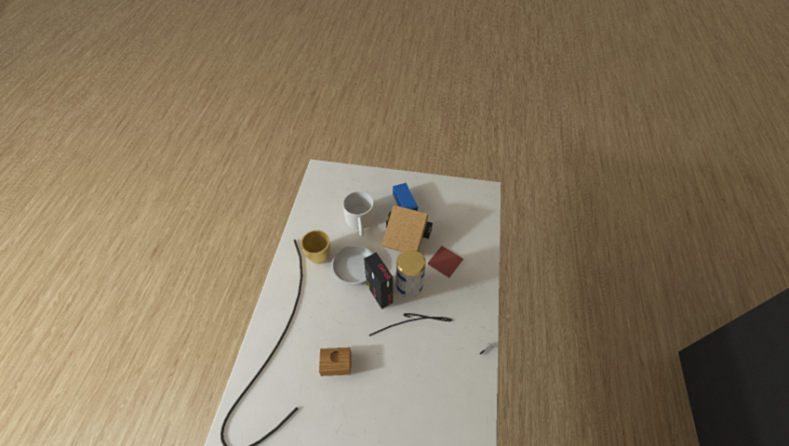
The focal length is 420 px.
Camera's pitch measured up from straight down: 35°
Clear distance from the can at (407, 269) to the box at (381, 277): 24 mm
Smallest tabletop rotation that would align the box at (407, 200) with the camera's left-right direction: 70°
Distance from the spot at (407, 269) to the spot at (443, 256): 184 mm
